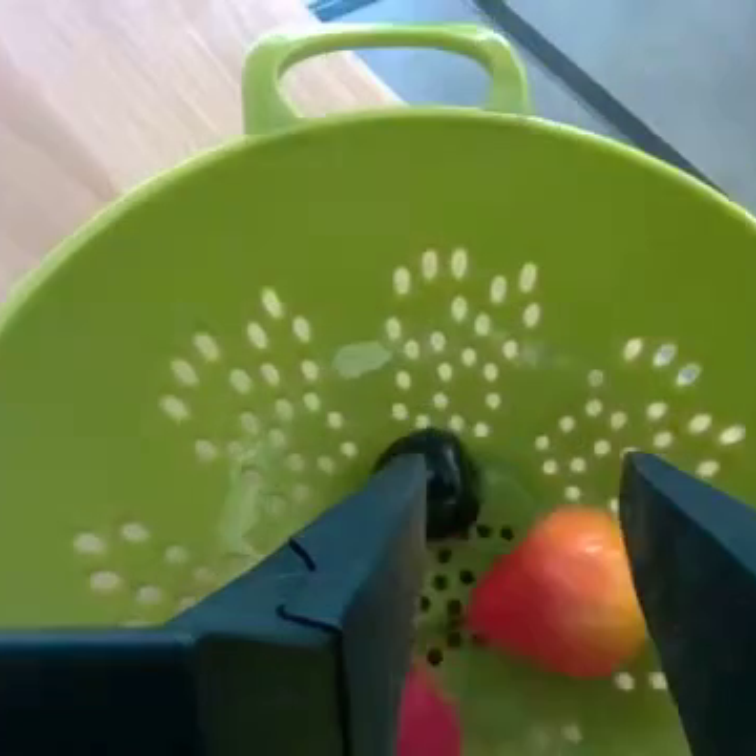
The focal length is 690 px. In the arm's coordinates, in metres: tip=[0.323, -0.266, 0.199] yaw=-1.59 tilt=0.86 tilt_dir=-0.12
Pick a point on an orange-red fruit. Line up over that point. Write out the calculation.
Orange-red fruit: at (563, 593)
Where the gripper would land: (496, 559)
Offset right in the picture ~ 0.012 m
Offset up in the picture ~ -0.008 m
Picture right, in the arm's axes = (cos(yaw), sin(yaw)) = (cos(-1.59), sin(-1.59)) = (-0.019, -1.000)
Picture up, in the arm's axes = (-sin(yaw), cos(yaw)) = (1.000, -0.019)
Move = offset right * picture right + offset up * picture up = 0.012 * (-0.019, -1.000) + (-0.008) * (1.000, -0.019) = (-0.008, -0.012) m
New position = tip + move = (0.323, -0.266) + (-0.008, -0.012) = (0.315, -0.278) m
Length of the move = sqrt((-0.008)**2 + (-0.012)**2) = 0.014 m
Lined up before moving (within 0.02 m)? 0.014 < 0.02, so yes
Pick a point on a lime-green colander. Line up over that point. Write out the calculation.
Lime-green colander: at (433, 316)
Where the gripper would land: (496, 559)
Offset right in the picture ~ -0.016 m
Offset up in the picture ~ 0.052 m
Picture right, in the arm's axes = (cos(yaw), sin(yaw)) = (cos(-1.59), sin(-1.59)) = (-0.019, -1.000)
Picture up, in the arm's axes = (-sin(yaw), cos(yaw)) = (1.000, -0.019)
Move = offset right * picture right + offset up * picture up = -0.016 * (-0.019, -1.000) + 0.052 * (1.000, -0.019) = (0.052, 0.015) m
New position = tip + move = (0.323, -0.266) + (0.052, 0.015) = (0.375, -0.251) m
Length of the move = sqrt(0.052**2 + 0.015**2) = 0.054 m
Lined up before moving (within 0.02 m)? 0.054 >= 0.02, so no
